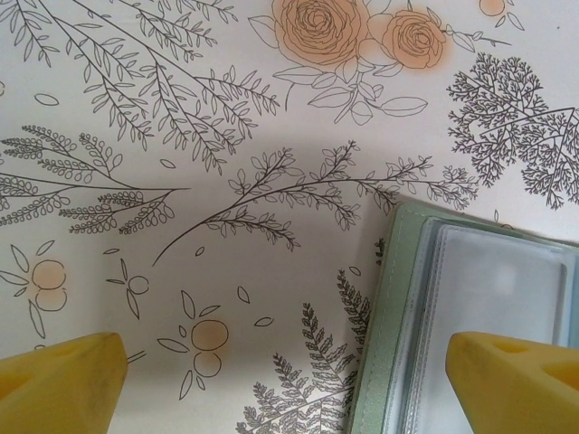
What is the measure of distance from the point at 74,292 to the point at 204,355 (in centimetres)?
4.9

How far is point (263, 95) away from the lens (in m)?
0.136

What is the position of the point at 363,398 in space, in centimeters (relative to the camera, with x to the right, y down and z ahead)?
(2.6, 6.6, 12.8)

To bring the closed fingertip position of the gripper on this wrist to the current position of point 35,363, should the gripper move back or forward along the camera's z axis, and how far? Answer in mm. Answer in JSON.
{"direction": "back", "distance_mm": 25}

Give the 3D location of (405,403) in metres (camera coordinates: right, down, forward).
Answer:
(0.041, 0.068, 0.128)

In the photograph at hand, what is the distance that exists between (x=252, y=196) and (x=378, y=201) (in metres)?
0.049

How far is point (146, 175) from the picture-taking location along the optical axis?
12.7 cm

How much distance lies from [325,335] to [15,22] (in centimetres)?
15.9

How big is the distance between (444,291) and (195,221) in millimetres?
94

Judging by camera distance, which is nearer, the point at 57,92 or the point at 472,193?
the point at 57,92

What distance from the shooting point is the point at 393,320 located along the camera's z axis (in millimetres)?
128

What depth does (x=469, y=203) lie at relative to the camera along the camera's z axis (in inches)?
5.71

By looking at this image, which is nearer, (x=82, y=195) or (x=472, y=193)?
(x=82, y=195)

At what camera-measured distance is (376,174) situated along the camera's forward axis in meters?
0.140

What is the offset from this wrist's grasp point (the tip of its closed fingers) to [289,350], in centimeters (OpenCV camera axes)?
(-0.3, 1.4, 3.5)

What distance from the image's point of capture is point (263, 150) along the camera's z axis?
0.134 m

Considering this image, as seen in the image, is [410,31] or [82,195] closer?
[82,195]

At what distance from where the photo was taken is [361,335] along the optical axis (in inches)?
5.26

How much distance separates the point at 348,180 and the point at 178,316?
0.080m

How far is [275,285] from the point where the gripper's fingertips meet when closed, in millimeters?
38

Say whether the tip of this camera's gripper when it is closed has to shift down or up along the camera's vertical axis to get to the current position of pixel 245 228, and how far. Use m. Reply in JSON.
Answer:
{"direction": "up", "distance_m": 0.030}

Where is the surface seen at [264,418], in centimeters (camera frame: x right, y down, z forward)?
(-1.0, 7.2, 12.5)

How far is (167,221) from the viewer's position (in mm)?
126

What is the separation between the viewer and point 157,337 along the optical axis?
0.400ft

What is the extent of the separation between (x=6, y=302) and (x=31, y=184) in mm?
40
